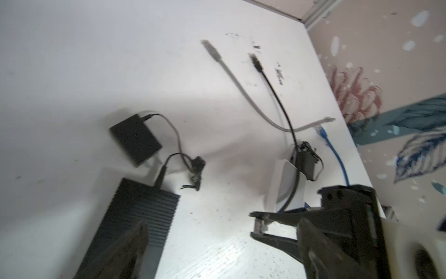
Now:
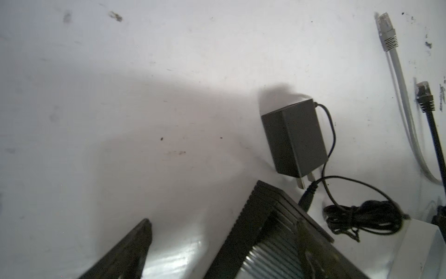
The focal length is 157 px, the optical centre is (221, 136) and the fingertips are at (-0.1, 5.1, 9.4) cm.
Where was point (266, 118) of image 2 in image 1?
[111, 130]
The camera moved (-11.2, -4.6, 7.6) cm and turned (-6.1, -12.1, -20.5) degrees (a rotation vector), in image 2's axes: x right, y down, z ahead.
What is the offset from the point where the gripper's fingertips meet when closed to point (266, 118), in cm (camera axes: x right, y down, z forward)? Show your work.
In image 1: (111, 130)
Lens distortion: small
With the camera's turn undone = (111, 130) rotated by (6.1, 12.1, 20.5) degrees = (163, 86)
Disparity in x = 163 - 266 = -103 px
Pixels from centre = 163 - 221 = -58 px
Depth = (focal length * move right - pixels from centre * move ahead) / disparity = (157 * (-11.2) - (-58) * 7.6) / (-103) = (-1758.4 - (-440.8)) / (-103) = -1317.6 / (-103) = 12.8 cm
Right of the camera ≈ 3.6 cm
Down from the camera ≈ -1.3 cm
Offset = (right, down, depth) - fingertips = (3.6, -1.3, 12.8) - (-0.1, 5.1, 9.4) = (3.7, -6.4, 3.4) cm
Would the fingertips close on that exact spot? no
